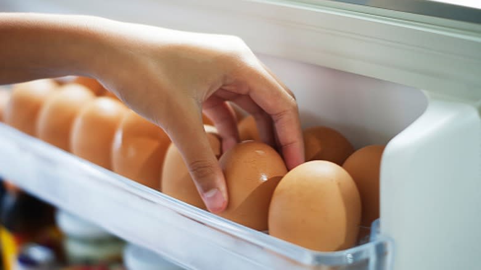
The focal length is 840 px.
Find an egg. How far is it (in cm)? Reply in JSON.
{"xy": [367, 180], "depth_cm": 45.5}
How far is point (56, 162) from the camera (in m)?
0.54
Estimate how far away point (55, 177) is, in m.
0.56
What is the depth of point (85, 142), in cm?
55.9
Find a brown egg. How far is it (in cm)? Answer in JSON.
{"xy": [316, 207], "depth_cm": 42.1}
